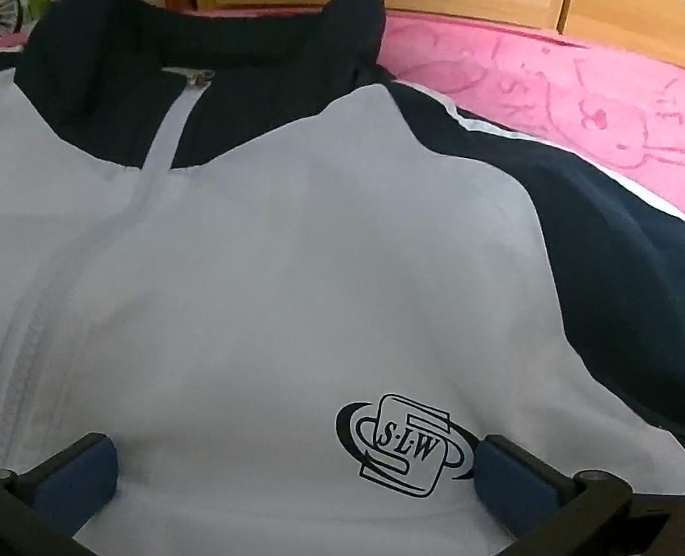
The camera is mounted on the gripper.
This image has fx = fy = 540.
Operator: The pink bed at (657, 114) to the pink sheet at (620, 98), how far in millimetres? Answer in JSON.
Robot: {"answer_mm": 25}
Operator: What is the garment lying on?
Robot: Pink patterned fabric
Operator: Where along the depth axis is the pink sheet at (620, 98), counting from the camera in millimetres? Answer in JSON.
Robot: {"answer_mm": 286}
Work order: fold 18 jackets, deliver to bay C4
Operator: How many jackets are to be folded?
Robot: 18 jackets
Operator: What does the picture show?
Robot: A grey and dark zip-up jacket lies spread out on pink patterned fabric, with a gripper's two fingers at the bottom edge.
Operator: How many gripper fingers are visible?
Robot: Two gripper fingers are visible.
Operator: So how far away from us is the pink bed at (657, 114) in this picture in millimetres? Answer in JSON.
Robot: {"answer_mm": 282}
